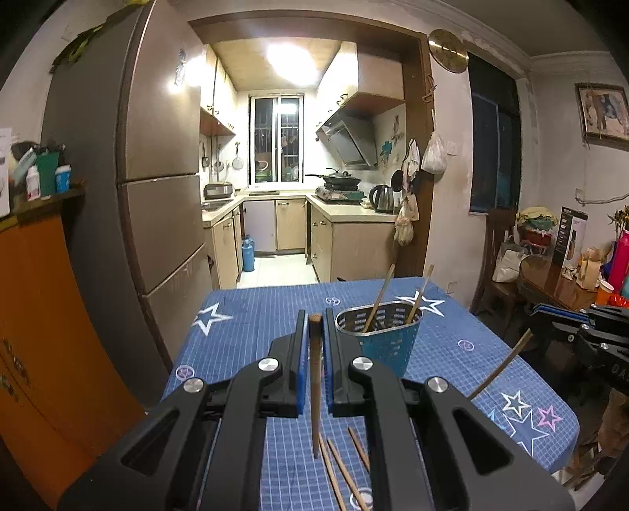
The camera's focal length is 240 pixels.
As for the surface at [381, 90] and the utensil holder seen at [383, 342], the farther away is the surface at [381, 90].
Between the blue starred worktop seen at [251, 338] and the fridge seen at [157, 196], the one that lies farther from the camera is the fridge.
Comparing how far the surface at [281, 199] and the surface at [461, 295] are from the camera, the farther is the surface at [281, 199].
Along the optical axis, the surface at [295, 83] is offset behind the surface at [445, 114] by 143 centimetres.
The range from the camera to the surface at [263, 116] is 296 centimetres.
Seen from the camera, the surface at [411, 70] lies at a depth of 117 centimetres.
